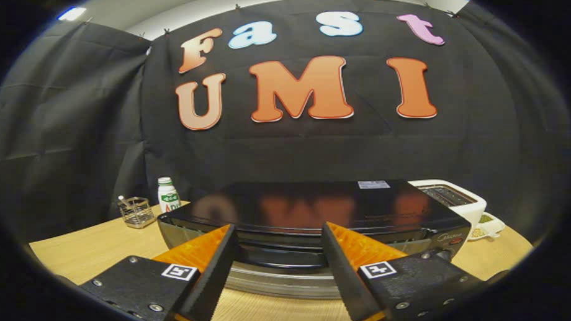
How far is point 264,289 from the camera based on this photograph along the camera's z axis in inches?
7.97

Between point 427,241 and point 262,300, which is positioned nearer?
point 427,241

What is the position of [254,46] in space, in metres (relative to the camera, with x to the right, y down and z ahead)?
(-0.135, -0.580, 0.758)

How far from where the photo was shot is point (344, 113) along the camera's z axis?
2.371ft

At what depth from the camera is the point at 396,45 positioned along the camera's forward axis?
1.991 ft

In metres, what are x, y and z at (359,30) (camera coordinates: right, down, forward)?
(0.313, -0.620, 0.635)

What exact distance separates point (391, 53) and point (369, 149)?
1.536 ft

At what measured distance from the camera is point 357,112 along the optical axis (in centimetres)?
71.0

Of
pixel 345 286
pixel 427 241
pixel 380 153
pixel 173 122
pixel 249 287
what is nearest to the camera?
pixel 345 286

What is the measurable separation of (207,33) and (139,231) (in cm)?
106.0

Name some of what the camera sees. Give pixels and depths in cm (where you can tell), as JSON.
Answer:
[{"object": "green label", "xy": [167, 197], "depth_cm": 48.4}, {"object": "wire basket", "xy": [136, 212]}, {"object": "control knobs", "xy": [445, 253]}, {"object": "black toaster oven", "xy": [311, 208]}, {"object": "door handle", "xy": [280, 258]}, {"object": "small white dish", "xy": [488, 227]}]

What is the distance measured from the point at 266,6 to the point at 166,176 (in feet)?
3.702

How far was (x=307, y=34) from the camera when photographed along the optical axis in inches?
27.16

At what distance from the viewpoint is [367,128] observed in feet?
2.341

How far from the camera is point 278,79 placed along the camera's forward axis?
2.483 feet

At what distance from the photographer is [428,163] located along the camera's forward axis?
2.191 feet

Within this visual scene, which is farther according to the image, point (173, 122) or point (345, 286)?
point (173, 122)

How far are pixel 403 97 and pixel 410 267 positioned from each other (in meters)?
0.782
